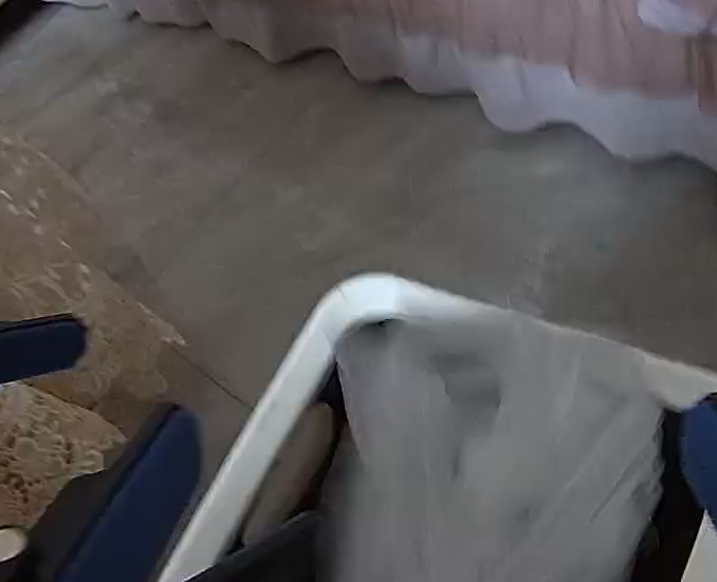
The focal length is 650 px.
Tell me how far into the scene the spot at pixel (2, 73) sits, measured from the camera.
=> 1208 mm
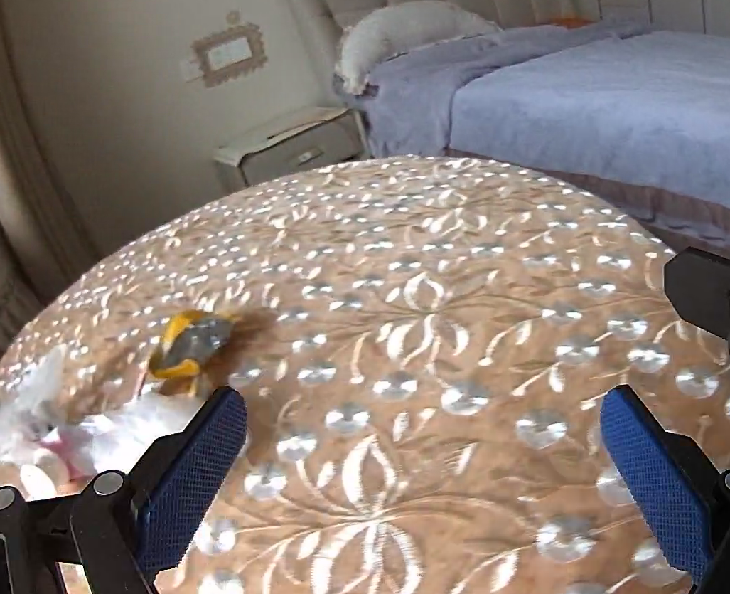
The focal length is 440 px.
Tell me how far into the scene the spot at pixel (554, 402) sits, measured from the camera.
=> 212 mm
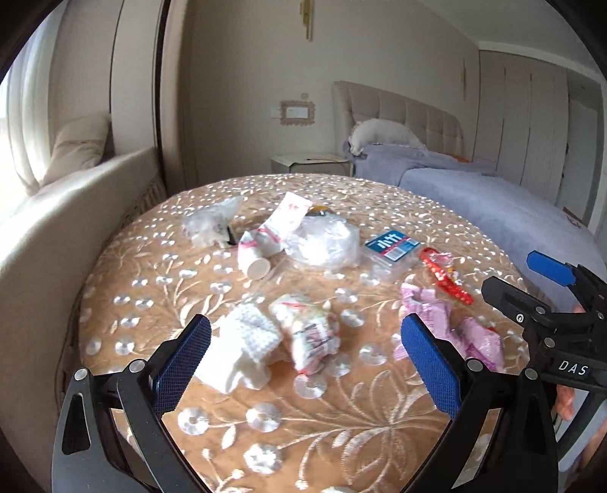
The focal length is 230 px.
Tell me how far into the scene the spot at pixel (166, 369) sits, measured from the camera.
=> 64 mm
